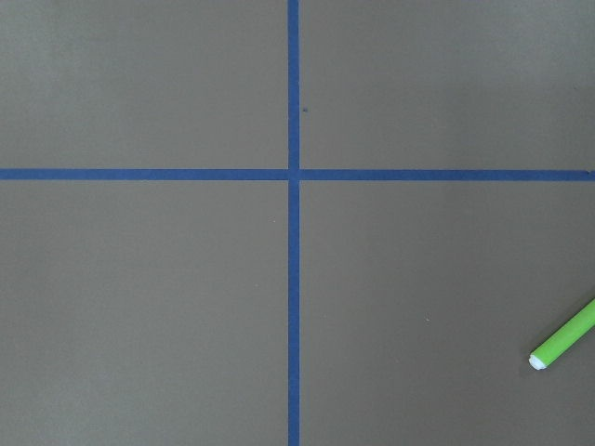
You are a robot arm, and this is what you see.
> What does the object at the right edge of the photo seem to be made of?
It seems to be made of plastic.
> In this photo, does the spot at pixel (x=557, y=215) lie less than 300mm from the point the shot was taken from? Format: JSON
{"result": false}
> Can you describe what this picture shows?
The picture shows a plain grey surface split into four sections by two crossing blue lines, with part of a bright green, white-tipped stick that looks like a marker in the lower right section.
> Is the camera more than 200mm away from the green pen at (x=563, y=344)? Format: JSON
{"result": true}
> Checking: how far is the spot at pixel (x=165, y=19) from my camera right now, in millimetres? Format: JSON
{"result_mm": 396}
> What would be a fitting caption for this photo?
A green marker-like stick lies on a grey surface divided by crossing blue lines.
